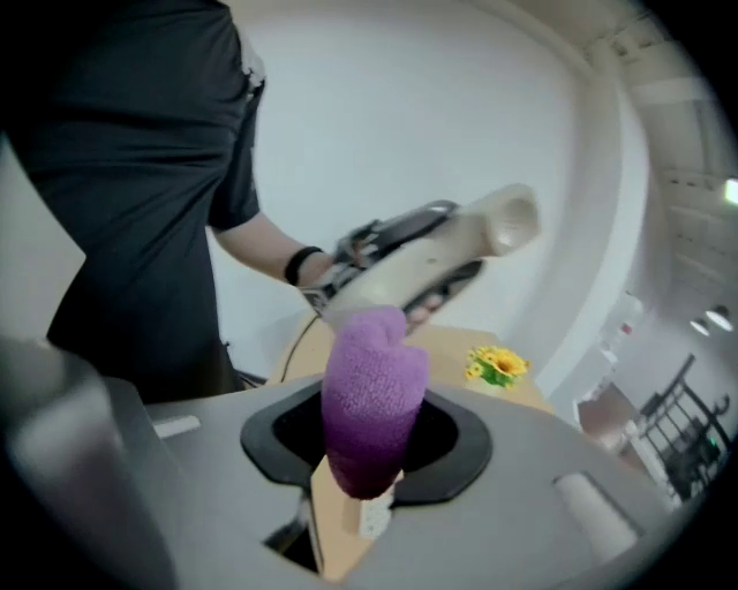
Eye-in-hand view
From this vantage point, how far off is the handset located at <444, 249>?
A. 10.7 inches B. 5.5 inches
B.
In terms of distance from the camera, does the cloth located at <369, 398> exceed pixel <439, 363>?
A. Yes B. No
B.
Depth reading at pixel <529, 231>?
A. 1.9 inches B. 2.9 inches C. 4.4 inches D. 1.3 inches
C.
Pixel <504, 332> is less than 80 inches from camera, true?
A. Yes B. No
A.
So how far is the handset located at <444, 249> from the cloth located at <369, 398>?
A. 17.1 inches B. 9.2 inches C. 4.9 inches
C.
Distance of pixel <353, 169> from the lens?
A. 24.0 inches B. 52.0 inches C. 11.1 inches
A.
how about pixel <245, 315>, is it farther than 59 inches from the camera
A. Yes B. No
B.
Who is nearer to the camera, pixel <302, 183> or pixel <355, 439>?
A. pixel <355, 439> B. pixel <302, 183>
A.
